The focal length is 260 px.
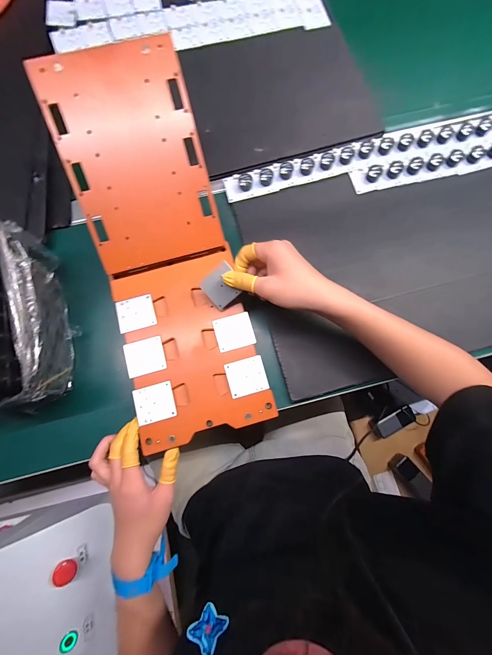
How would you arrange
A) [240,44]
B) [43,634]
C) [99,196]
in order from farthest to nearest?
1. [240,44]
2. [43,634]
3. [99,196]

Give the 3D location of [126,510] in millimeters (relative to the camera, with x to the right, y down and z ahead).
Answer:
(-136, 209, 301)

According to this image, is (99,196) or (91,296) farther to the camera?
(91,296)

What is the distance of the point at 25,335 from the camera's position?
0.295m

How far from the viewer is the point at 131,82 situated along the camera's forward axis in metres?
0.301

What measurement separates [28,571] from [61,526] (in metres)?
0.054

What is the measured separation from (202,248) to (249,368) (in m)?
0.174

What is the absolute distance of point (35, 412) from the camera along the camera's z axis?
342mm

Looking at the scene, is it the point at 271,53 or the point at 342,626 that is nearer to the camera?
the point at 342,626

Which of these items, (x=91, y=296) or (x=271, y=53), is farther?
(x=271, y=53)

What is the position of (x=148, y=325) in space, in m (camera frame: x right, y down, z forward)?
(-0.129, -0.003, 0.348)

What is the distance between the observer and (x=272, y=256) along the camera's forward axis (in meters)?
0.294

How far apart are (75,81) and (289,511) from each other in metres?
0.647

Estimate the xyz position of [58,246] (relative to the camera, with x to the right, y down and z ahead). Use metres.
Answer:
(-0.278, -0.120, 0.391)

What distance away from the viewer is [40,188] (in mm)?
402

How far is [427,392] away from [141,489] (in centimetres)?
35.6

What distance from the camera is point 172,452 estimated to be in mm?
326

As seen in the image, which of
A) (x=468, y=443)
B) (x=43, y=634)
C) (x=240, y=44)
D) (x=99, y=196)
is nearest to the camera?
(x=468, y=443)

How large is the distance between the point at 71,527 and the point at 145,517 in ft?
0.646

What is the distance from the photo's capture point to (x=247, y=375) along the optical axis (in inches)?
13.17

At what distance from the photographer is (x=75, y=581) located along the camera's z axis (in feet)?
1.273

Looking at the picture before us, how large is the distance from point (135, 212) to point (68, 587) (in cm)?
53.8

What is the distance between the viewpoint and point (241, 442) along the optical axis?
613mm
